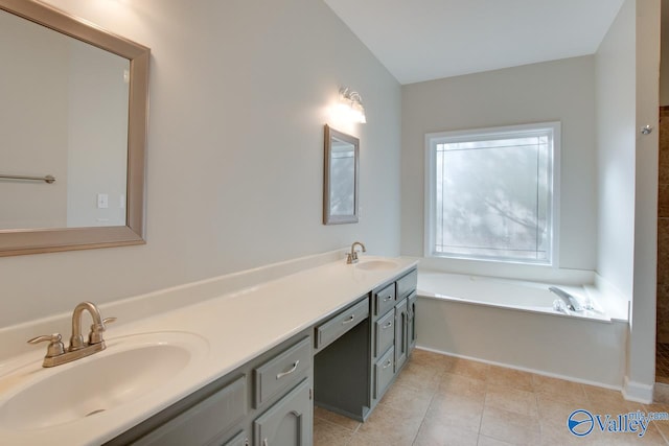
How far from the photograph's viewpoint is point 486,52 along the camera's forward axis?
296cm

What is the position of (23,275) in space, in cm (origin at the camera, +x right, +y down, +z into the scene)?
(-87, 15, 90)

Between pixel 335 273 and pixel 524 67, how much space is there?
2894 millimetres

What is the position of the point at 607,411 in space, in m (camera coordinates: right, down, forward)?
(1.67, 1.15, 1.98)

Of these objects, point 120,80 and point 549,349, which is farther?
point 549,349

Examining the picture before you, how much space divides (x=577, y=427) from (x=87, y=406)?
234 centimetres

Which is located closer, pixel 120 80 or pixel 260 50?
pixel 120 80

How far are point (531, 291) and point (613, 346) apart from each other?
0.85m

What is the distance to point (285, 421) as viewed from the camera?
1.12 metres

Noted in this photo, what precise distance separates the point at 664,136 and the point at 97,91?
12.7 feet

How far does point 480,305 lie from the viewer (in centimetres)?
260

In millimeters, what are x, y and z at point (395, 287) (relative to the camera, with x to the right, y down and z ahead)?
(385, 408, 2045)

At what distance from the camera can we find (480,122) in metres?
3.43

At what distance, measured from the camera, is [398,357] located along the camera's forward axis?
2.17 meters

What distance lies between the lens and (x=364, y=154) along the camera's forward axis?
2854 millimetres

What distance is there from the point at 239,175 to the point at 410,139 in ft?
8.76

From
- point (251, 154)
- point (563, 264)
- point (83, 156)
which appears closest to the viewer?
point (83, 156)

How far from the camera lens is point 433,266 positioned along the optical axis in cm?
367

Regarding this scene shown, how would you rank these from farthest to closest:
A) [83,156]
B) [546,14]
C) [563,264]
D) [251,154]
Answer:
[563,264] > [546,14] > [251,154] > [83,156]

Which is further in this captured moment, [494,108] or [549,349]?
[494,108]

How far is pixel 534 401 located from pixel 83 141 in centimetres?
271

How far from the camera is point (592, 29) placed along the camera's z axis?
2.57 meters

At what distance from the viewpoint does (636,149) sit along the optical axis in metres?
2.05
